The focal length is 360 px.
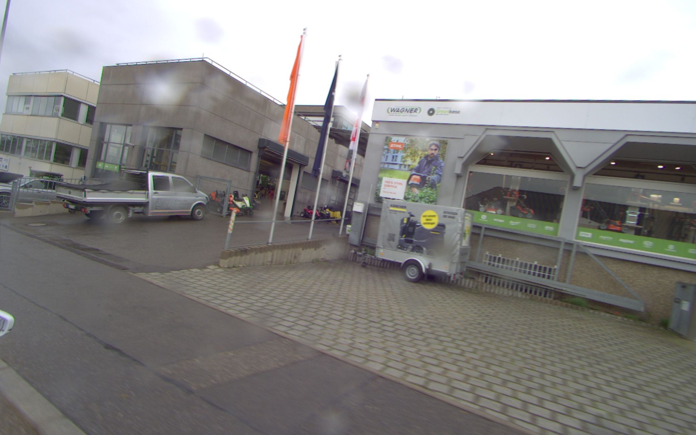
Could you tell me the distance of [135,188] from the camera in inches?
533

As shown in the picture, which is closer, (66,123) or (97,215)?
(97,215)

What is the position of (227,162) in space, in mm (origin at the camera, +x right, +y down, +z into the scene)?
(-7272, -3737, 21355)

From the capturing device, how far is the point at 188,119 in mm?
18964

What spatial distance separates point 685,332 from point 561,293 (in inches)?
122

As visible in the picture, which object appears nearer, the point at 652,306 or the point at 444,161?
the point at 652,306

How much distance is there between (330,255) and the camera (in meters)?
13.0

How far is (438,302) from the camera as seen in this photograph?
8.28 m

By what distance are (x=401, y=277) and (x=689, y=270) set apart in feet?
25.7

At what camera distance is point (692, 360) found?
6.28 meters

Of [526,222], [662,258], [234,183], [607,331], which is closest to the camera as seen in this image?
[607,331]

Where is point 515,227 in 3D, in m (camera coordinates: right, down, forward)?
(5.63, 0.02, 12.16)

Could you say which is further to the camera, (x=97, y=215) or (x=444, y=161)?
(x=97, y=215)

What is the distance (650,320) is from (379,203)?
9.03 meters

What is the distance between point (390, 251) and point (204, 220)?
9.29 metres

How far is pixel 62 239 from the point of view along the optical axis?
1017 centimetres

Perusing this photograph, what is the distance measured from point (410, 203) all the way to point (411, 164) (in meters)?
2.92

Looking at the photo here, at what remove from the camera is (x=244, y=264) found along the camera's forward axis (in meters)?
9.27

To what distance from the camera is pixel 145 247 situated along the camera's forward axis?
9.71m

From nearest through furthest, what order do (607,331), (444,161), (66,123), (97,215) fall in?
(607,331)
(444,161)
(97,215)
(66,123)

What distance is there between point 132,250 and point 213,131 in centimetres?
1213

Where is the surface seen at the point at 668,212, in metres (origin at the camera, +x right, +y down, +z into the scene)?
(12.20, -0.52, 13.66)

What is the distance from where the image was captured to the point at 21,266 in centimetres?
631
